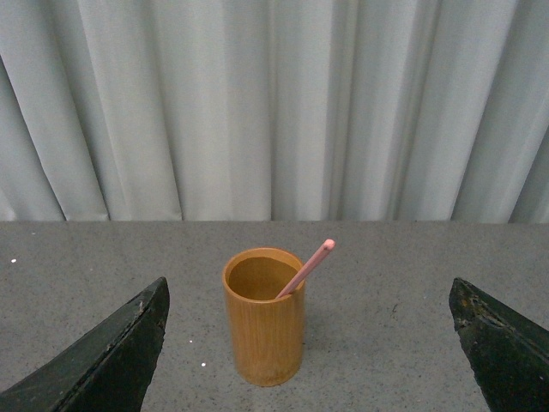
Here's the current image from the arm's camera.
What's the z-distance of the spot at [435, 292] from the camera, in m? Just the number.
0.495
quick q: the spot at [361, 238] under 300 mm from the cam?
no
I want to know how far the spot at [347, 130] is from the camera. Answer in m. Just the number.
0.630
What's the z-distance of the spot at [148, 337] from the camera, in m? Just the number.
0.085
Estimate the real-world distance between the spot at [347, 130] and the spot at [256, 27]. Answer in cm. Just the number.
24.1
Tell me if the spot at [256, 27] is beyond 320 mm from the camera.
yes
